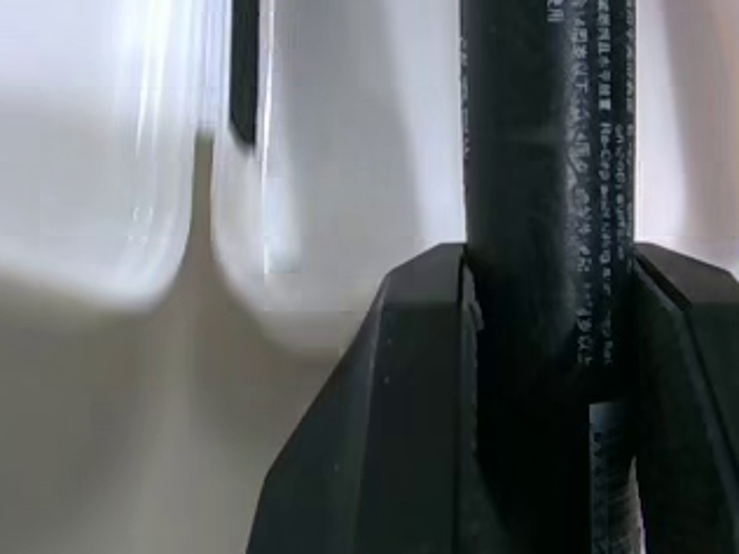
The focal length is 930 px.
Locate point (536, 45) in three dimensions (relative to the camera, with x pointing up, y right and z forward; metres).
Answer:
(0.022, 0.016, 0.086)

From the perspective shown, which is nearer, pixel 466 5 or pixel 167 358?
pixel 466 5

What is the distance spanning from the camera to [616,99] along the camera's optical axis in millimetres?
87

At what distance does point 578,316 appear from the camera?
8.5 cm

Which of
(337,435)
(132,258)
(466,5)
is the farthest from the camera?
(132,258)

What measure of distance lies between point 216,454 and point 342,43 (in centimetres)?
7.2

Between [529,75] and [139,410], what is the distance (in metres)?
0.10

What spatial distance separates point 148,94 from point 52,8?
0.77 inches

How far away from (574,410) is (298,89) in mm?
92

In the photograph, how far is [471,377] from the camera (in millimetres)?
74

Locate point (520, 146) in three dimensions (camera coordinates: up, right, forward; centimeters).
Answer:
(1.3, 1.4, 8.7)

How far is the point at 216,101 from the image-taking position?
0.515ft

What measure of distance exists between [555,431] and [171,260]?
78 millimetres

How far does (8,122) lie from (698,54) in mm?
105

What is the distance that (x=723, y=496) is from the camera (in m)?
0.06

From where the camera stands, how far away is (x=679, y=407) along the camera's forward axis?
2.87 inches

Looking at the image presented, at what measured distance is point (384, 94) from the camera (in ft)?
0.52

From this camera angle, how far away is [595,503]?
85mm

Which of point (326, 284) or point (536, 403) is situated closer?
point (536, 403)

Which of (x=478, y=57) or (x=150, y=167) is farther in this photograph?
(x=150, y=167)

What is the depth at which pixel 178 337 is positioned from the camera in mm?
160

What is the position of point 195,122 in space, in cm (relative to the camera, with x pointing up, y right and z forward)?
(2.5, -2.8, 15.3)

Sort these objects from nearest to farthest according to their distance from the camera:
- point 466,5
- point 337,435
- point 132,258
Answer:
point 337,435, point 466,5, point 132,258
